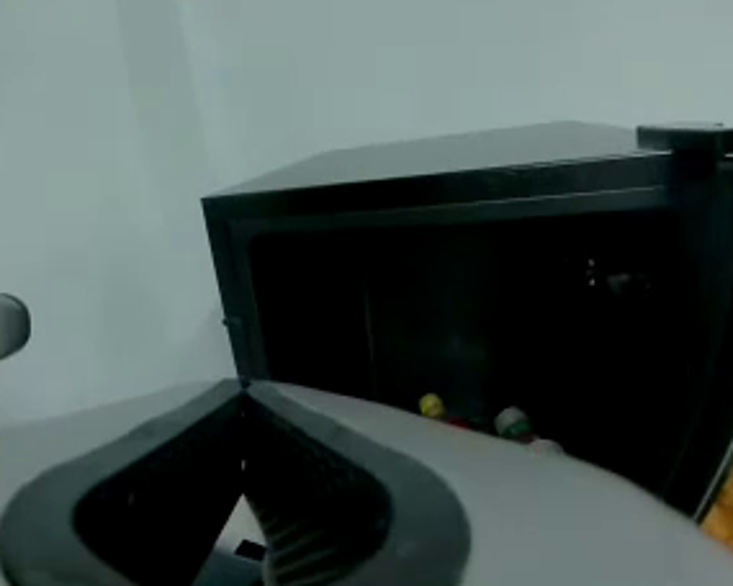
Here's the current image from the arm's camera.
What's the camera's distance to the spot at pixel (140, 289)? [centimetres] About 62.3 centimetres.
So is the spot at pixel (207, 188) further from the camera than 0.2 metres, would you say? yes
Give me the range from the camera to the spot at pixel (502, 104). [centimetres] Roughly 51.8 centimetres.
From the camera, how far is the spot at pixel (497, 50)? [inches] Maybe 19.1 inches.
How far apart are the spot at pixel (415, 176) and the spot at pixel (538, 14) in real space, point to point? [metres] Around 0.417 metres, point to point.
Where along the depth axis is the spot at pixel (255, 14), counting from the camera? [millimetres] It's about 500 millimetres away.
